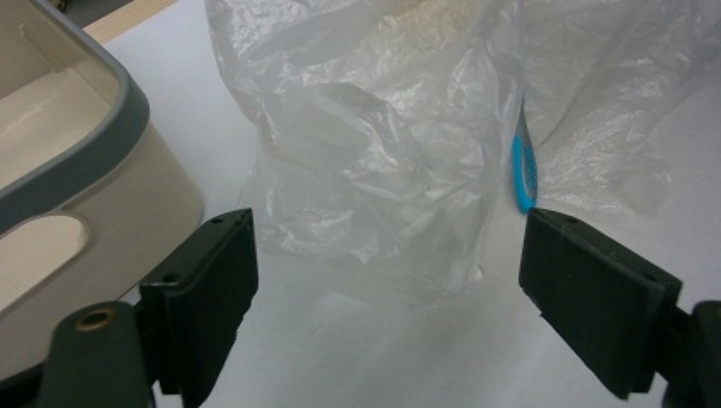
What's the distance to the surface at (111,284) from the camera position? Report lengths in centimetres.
I'd say 18.6 centimetres.

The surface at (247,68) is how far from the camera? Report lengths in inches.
It's about 6.1 inches away.

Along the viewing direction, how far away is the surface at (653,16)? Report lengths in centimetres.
26.5 centimetres or so.

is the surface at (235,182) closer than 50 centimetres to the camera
yes

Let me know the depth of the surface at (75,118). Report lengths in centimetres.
The surface at (75,118) sits about 28.1 centimetres away.

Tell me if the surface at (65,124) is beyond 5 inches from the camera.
yes

